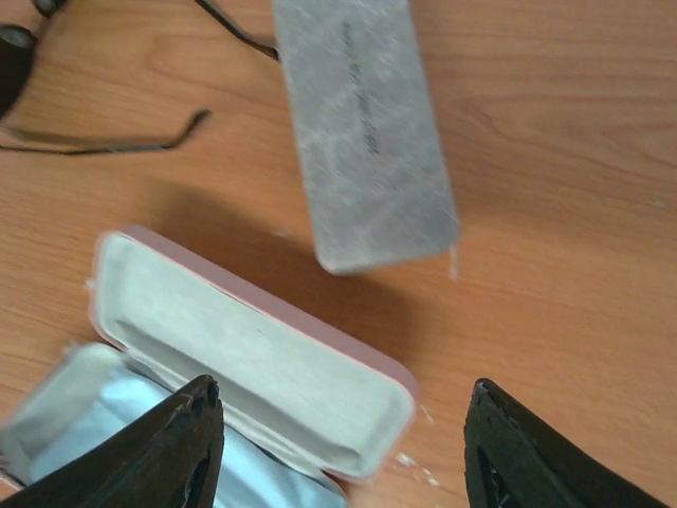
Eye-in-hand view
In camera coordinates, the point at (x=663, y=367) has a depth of 20 centimeters.
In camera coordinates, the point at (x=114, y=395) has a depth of 21 centimeters.
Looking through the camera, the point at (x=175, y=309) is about 21 centimeters away.
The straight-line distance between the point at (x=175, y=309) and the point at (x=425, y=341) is 13 centimeters.
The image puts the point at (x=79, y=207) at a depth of 24 centimeters.
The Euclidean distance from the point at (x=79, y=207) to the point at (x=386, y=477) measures 23 centimeters.
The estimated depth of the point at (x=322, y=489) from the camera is 20 centimeters.
